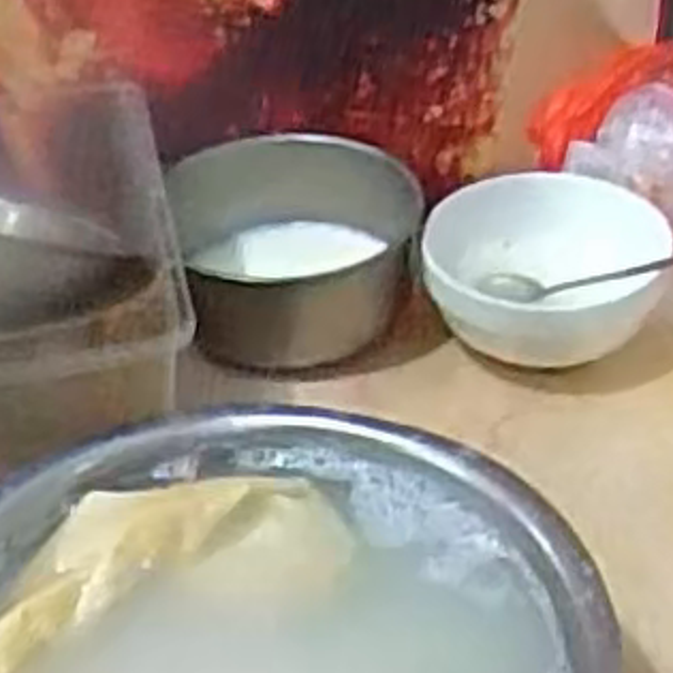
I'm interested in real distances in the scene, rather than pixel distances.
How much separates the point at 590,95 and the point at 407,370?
27.7 centimetres

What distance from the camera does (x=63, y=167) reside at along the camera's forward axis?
0.883m

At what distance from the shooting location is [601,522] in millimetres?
741

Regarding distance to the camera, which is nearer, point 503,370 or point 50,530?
point 50,530

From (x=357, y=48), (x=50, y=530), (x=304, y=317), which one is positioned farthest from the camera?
(x=357, y=48)

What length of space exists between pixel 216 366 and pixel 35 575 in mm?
249

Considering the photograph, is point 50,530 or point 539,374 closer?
point 50,530

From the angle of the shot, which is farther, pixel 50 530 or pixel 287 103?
pixel 287 103

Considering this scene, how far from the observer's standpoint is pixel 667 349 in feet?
2.857

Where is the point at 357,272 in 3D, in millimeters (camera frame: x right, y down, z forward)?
(13, -39, 817)

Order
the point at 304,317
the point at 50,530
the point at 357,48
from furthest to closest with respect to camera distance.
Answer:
the point at 357,48, the point at 304,317, the point at 50,530

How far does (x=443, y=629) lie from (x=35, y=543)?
0.201m

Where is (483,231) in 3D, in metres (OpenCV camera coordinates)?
(0.098, -0.069, 0.884)

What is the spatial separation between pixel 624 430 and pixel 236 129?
1.112ft

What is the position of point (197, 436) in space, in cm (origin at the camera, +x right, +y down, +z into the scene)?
(-7.0, 5.1, 68.6)

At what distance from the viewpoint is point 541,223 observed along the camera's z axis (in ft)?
2.909

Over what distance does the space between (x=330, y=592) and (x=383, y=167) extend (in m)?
0.400

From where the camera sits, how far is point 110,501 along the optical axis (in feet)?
2.160

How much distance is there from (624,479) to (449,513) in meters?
0.177

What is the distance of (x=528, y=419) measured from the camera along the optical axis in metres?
0.823

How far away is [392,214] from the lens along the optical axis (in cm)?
93.7

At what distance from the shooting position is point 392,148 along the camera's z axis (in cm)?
96.8

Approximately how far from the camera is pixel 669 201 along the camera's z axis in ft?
2.963
